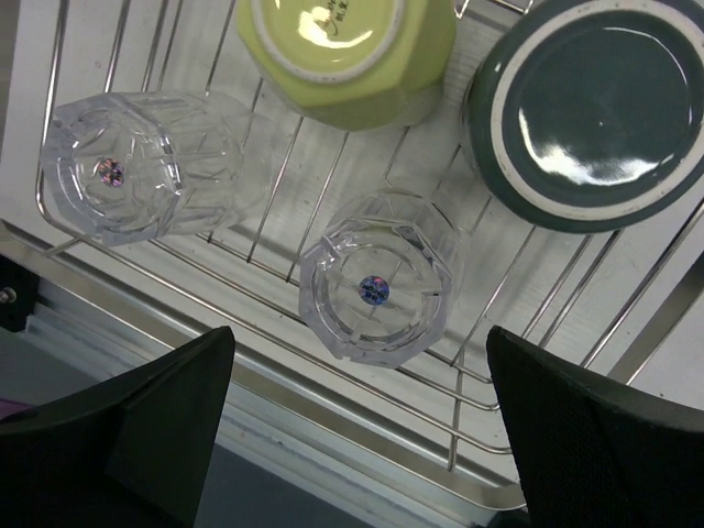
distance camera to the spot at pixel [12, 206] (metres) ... 0.343
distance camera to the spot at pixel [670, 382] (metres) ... 0.278
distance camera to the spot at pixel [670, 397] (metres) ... 0.281
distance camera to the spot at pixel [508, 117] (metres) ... 0.147
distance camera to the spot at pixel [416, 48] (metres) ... 0.132
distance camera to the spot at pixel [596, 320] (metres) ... 0.276
